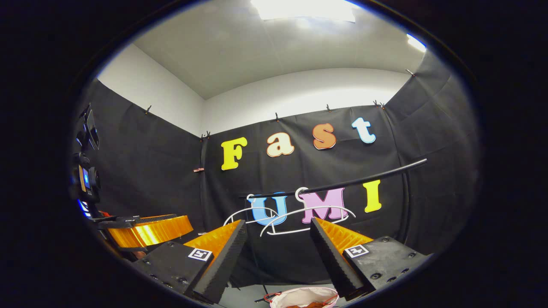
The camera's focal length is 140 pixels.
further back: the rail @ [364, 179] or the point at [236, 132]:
The point at [236, 132]
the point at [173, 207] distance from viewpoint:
33.5 inches
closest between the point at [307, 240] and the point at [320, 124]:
The point at [307, 240]
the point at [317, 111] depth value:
48.2 inches
